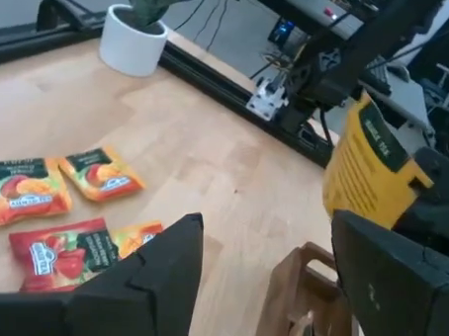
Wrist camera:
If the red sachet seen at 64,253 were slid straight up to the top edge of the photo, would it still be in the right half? no
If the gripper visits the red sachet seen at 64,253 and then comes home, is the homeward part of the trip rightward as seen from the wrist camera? yes
